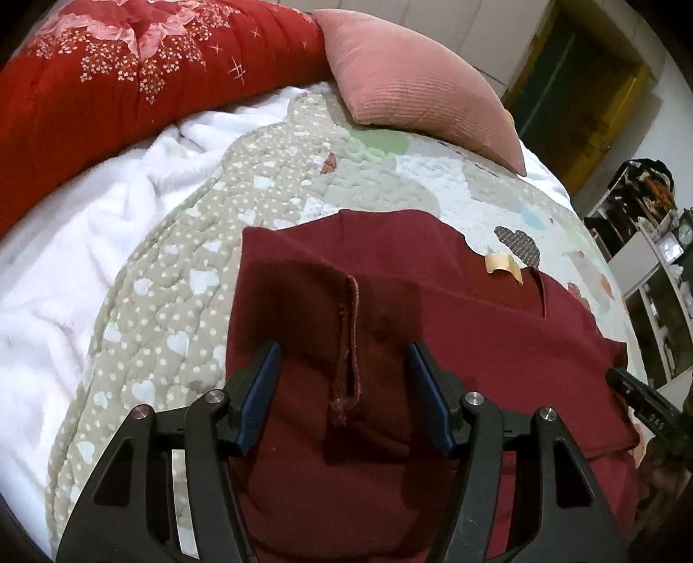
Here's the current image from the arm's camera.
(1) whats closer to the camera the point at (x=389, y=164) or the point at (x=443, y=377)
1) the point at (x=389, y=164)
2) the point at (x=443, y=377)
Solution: 2
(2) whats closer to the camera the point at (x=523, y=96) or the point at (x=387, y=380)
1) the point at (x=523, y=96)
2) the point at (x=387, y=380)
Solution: 2
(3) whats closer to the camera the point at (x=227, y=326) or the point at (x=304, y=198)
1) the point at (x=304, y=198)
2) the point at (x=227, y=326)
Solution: 2
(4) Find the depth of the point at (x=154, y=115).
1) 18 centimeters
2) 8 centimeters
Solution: 1
